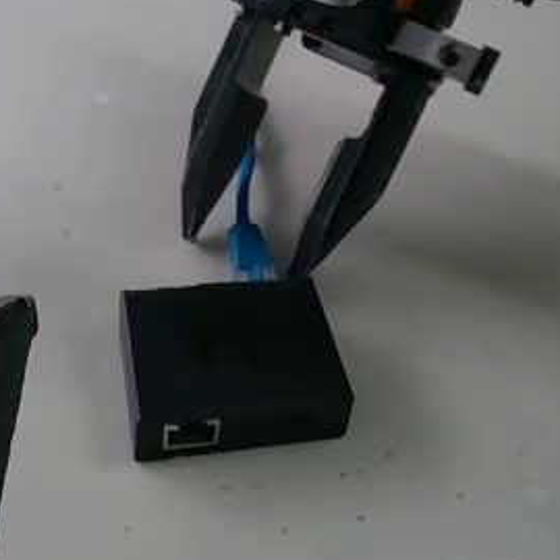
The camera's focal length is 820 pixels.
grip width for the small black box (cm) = 5.5
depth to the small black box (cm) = 20.9
